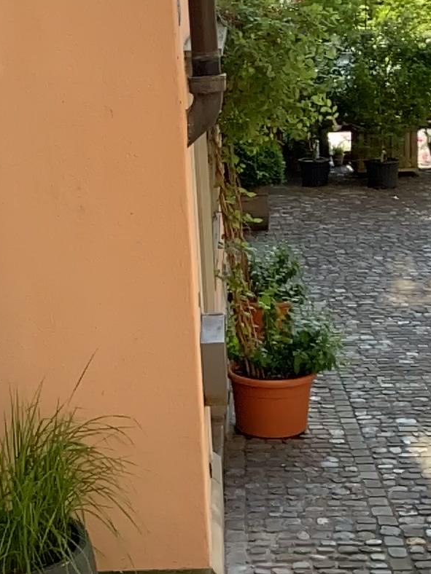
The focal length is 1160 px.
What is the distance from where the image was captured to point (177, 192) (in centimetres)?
424

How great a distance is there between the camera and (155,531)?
4.68 meters

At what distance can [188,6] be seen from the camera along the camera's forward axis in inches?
167

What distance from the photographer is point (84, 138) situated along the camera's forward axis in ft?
13.9

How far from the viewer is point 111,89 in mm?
4163

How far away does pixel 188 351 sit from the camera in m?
4.46

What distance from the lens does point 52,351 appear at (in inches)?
176
